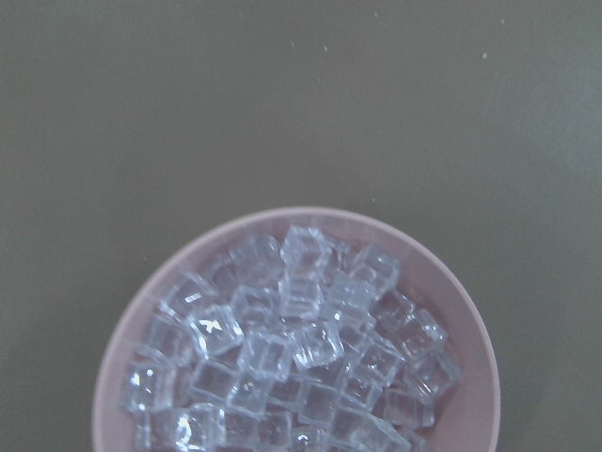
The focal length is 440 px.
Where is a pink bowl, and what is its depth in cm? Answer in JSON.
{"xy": [467, 427], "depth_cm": 23.8}
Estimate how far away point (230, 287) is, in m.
0.246
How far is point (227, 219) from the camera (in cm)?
31.3
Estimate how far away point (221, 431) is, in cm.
24.2
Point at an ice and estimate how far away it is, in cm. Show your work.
Pixel: (213, 325)
Edge pixels: (194, 338), (236, 322)
Apparent size = √((236 - 194)² + (338 - 322)²) = 45 px
Real size ≈ 2.3 cm
Depth = focal length × real size / apparent size = 440 × 2.3 / 45 = 22.5 cm
